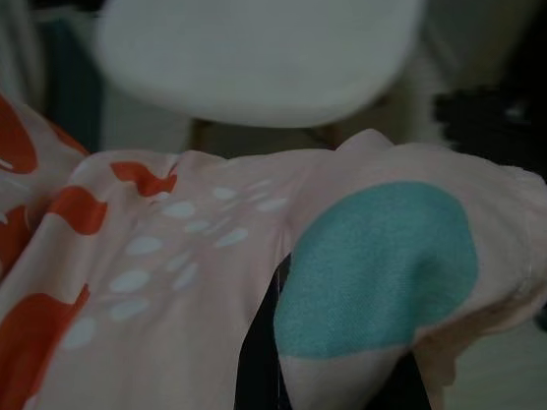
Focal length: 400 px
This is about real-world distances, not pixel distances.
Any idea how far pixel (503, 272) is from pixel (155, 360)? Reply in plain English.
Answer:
Going straight from pixel (503, 272) to pixel (155, 360) covers 9 centimetres.
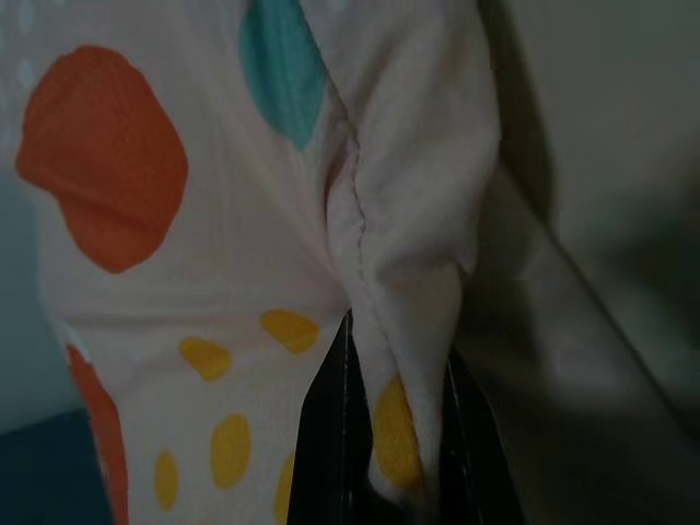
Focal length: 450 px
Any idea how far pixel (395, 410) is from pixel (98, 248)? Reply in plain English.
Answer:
Going straight from pixel (395, 410) to pixel (98, 248) covers 11 centimetres.
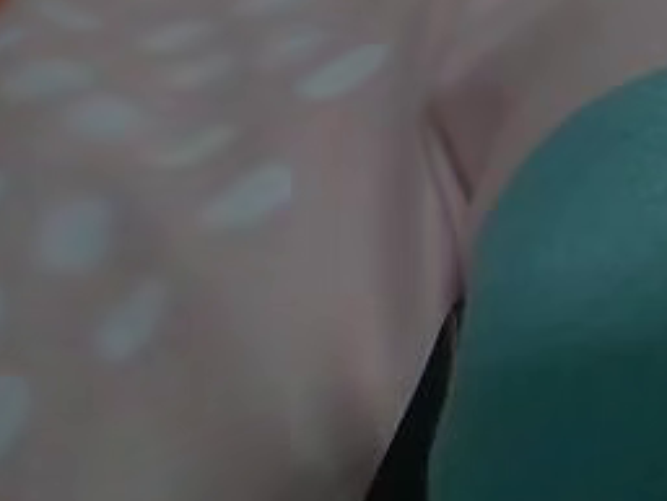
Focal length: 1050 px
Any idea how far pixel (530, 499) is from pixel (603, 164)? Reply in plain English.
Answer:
Going straight from pixel (530, 499) to pixel (603, 164) covers 2 centimetres.
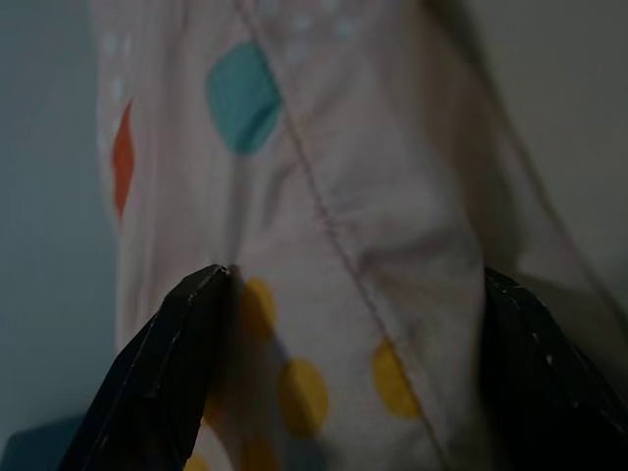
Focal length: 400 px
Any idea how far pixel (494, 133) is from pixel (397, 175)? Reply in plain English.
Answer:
Going straight from pixel (494, 133) to pixel (397, 175) covers 3 centimetres.
